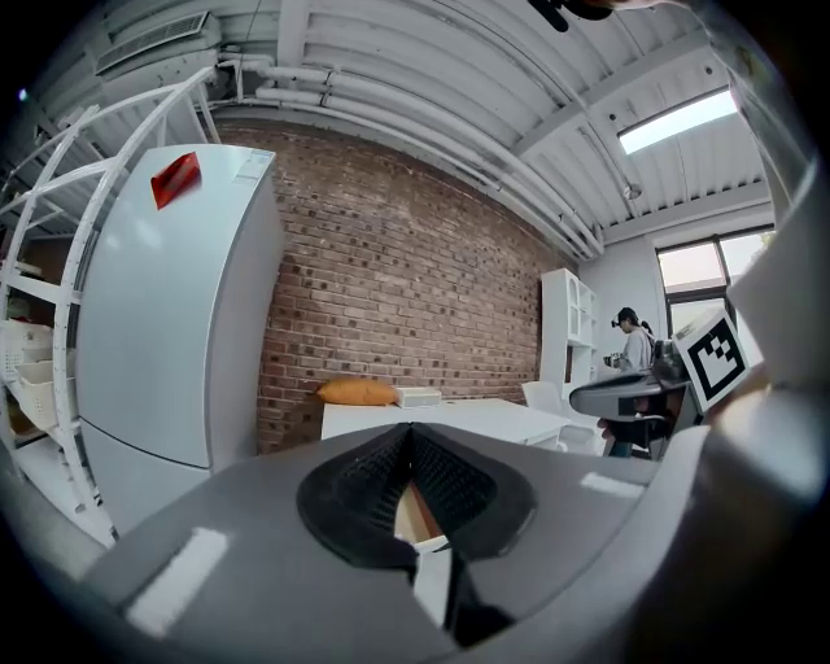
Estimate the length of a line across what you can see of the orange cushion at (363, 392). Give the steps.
True size ≈ 36.3 cm
Edges: (318, 392), (394, 392)
Size in the image = 394 - 318 = 76 px
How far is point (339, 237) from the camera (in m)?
1.054
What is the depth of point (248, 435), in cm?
64.5
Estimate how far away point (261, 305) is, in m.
0.700
